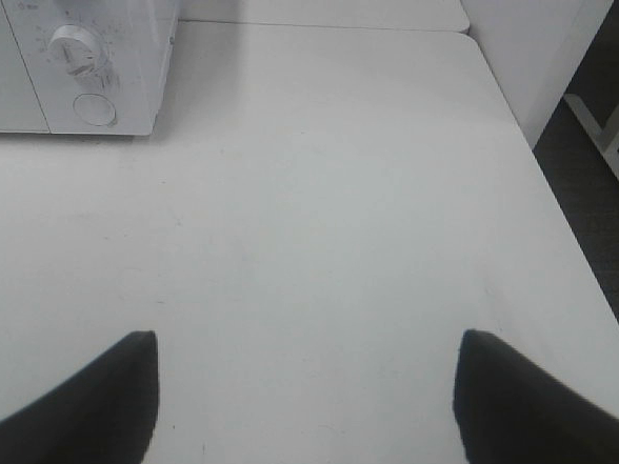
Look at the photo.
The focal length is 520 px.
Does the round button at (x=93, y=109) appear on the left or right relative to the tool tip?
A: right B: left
B
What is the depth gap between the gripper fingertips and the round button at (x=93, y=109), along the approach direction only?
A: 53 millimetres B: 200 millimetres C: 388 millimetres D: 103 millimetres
C
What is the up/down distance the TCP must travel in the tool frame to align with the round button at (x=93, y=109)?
5 millimetres up
